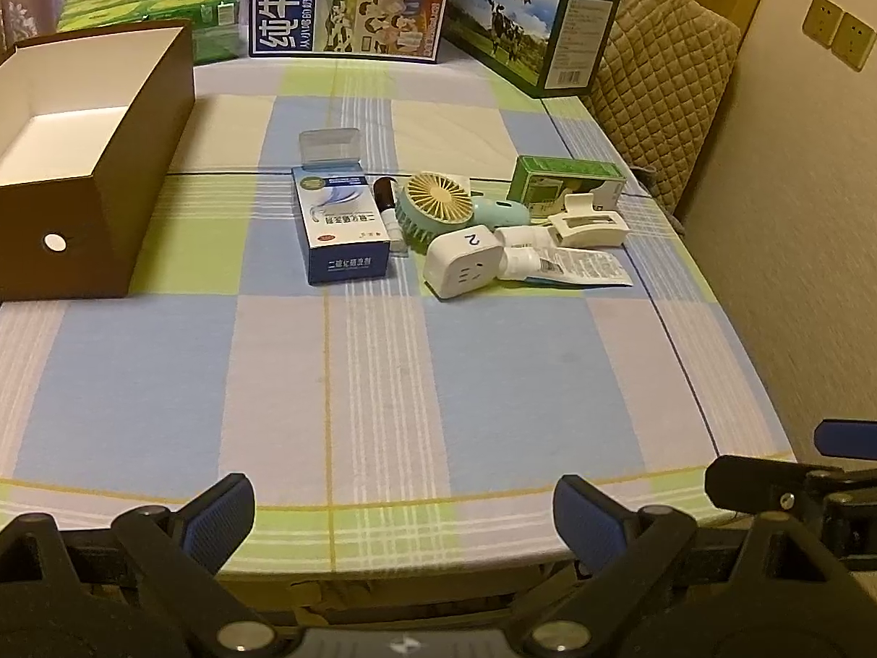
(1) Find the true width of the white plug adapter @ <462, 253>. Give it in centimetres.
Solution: 6.8
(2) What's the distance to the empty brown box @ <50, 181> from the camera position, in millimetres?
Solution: 295
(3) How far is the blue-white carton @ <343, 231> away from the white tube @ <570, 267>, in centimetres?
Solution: 20.6
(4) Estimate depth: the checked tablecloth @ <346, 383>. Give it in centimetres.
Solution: 37.0
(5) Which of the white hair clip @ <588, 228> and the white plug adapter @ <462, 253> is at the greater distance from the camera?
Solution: white hair clip
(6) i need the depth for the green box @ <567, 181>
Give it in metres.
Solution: 0.498
